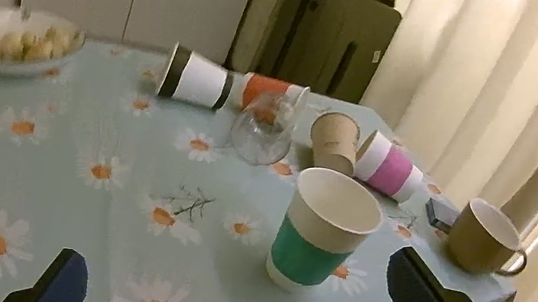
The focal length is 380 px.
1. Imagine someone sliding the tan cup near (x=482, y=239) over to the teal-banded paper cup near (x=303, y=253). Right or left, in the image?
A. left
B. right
A
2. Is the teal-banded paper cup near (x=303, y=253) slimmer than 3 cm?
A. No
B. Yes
A
